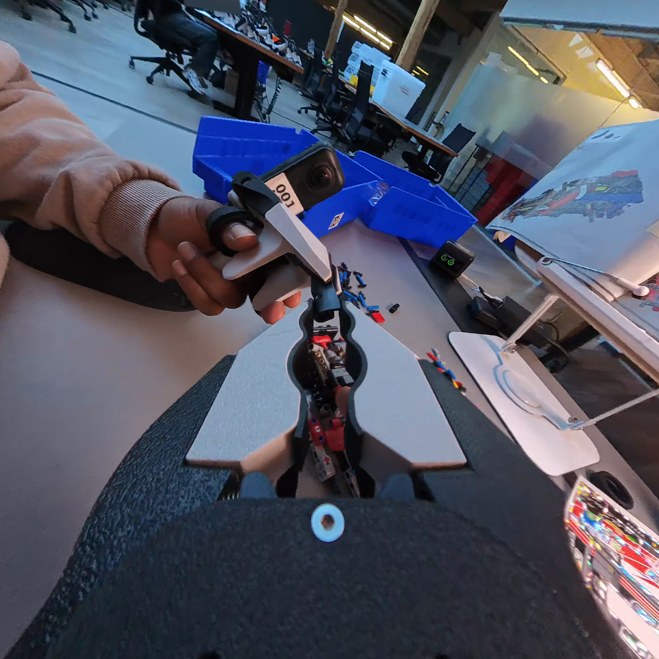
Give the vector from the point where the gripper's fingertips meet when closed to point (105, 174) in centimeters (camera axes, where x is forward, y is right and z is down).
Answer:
(6.8, -17.9, -10.9)

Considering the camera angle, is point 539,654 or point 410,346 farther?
point 410,346

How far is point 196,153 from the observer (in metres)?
0.41

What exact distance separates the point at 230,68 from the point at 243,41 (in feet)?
6.15

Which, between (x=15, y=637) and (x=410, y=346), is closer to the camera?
(x=15, y=637)

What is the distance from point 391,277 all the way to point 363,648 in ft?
1.69

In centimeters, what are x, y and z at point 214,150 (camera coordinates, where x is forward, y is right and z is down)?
(43.5, -18.2, -28.1)

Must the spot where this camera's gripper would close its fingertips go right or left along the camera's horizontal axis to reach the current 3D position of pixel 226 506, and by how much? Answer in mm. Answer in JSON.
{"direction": "left", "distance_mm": 19}

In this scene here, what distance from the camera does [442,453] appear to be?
0.07 m

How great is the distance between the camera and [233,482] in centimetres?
6.1

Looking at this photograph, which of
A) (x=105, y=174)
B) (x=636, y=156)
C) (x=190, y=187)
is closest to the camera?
(x=105, y=174)

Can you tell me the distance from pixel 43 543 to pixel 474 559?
0.708 feet

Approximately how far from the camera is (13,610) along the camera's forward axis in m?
0.13

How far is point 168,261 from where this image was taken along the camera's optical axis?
23.3cm

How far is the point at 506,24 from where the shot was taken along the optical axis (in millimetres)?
4321

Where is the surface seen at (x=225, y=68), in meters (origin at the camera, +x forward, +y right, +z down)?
(3.615, -1.362, -3.413)

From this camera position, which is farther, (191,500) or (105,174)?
(105,174)

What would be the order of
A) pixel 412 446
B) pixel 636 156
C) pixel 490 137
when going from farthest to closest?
pixel 490 137
pixel 636 156
pixel 412 446

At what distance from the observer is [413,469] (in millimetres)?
63

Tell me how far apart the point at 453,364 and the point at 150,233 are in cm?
39.8

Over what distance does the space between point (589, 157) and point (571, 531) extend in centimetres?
46.9

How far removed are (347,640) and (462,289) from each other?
0.66 meters

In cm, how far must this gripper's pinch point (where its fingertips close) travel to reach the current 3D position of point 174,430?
10.0

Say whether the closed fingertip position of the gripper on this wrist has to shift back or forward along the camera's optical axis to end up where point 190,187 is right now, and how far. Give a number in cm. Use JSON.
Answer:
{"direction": "forward", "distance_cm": 29.6}

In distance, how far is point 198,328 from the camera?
0.27 metres

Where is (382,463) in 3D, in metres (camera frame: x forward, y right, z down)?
(0.069, 0.013, 0.033)

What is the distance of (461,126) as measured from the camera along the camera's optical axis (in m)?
3.54
